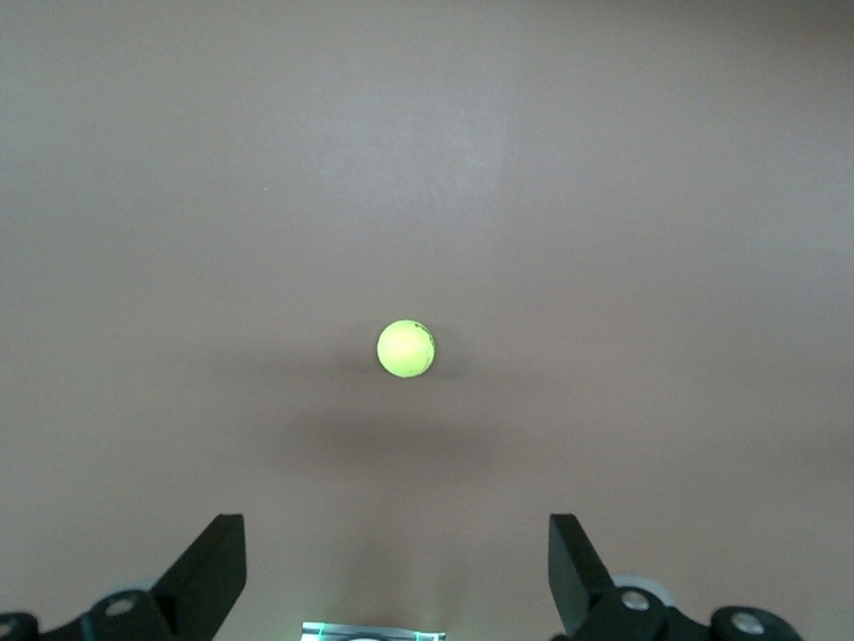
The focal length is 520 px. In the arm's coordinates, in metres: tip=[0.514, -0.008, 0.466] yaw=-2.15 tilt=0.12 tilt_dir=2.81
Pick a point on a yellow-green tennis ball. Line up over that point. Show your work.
Yellow-green tennis ball: at (404, 346)
Spot straight below the gripper: (411, 300)
Gap right in the image ≈ -0.008 m
Gap up in the image ≈ -0.045 m
Image right, in the arm's axes = (cos(yaw), sin(yaw)) = (cos(-2.15), sin(-2.15)) = (-0.547, -0.837)
Image up, in the arm's axes = (-sin(yaw), cos(yaw)) = (0.837, -0.547)
Move = gap right × image right + gap up × image up = -0.008 × (-0.547, -0.837) + (-0.045) × (0.837, -0.547) = (-0.033, 0.031) m
Goal = tip + move = (0.514, -0.008) + (-0.033, 0.031) = (0.481, 0.023) m
Distance to move = √((-0.033)² + 0.031²) = 0.045 m
Lined up before moving (within 0.02 m)? 0.045 ≥ 0.02, so no
